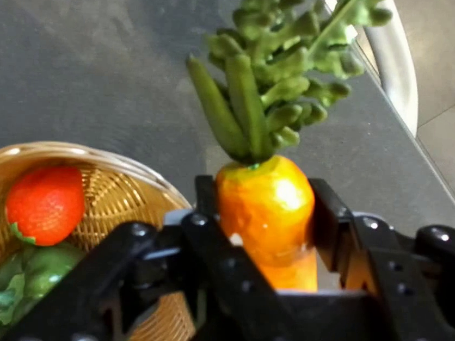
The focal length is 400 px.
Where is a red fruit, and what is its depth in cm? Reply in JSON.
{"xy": [47, 205], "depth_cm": 21.7}
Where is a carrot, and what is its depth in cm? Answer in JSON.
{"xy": [266, 222], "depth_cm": 14.1}
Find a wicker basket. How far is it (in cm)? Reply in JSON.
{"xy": [114, 184], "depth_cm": 23.9}
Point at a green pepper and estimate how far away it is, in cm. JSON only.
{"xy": [43, 270], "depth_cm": 22.3}
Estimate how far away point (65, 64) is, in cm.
22.1
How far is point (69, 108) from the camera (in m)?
0.23
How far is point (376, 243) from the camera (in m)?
0.12
